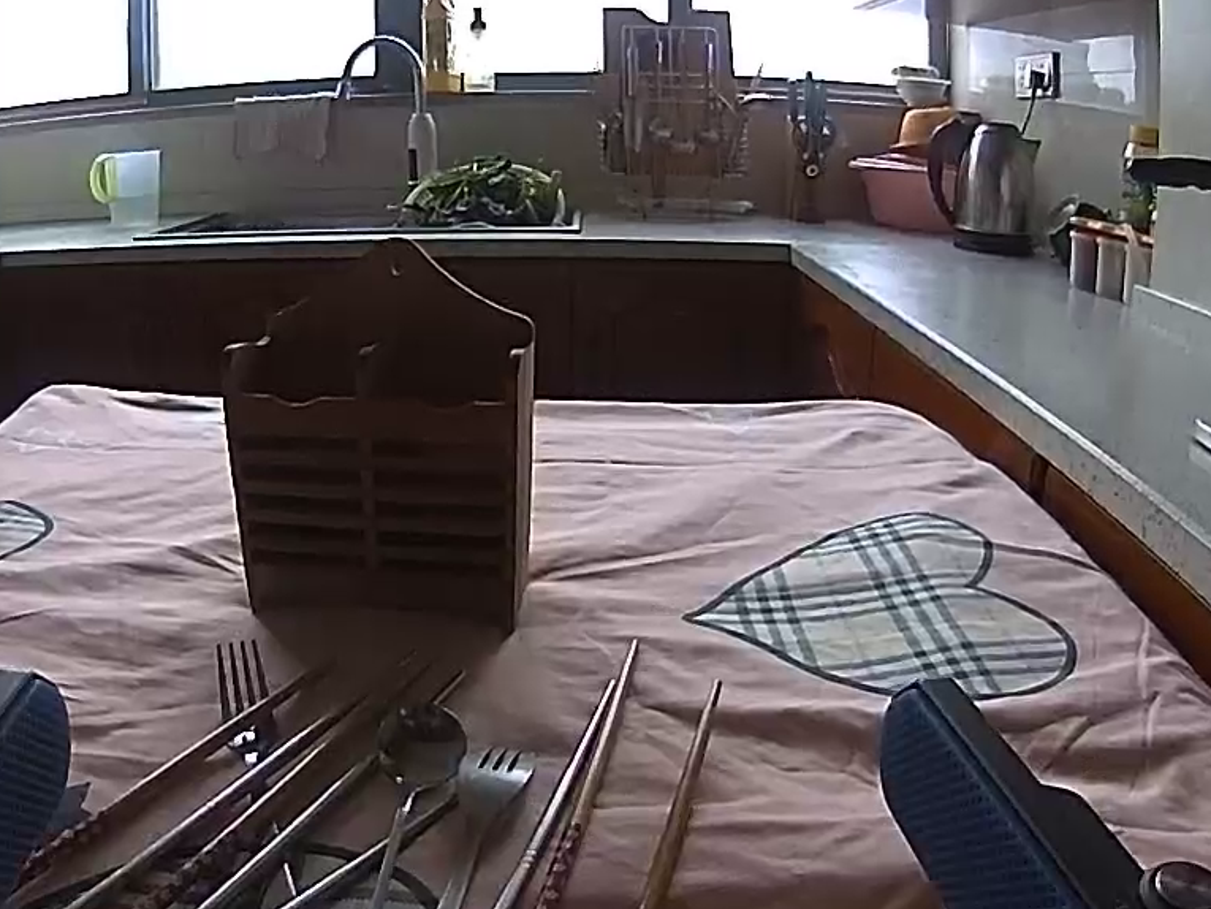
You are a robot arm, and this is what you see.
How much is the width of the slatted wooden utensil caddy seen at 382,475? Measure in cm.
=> 15 cm
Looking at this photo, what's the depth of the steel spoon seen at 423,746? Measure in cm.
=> 35 cm
